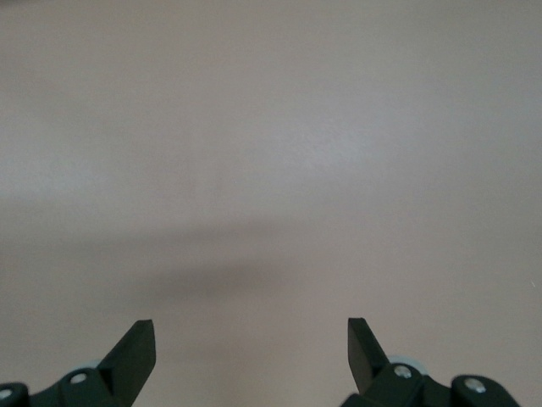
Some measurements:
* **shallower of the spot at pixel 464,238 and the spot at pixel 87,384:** The spot at pixel 87,384
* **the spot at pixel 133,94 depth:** 0.564 m
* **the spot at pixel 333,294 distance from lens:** 0.582 m
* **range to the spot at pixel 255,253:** 0.583 m
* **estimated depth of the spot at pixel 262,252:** 0.583 m
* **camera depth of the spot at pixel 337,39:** 0.543 m
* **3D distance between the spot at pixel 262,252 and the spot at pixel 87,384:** 0.484 m
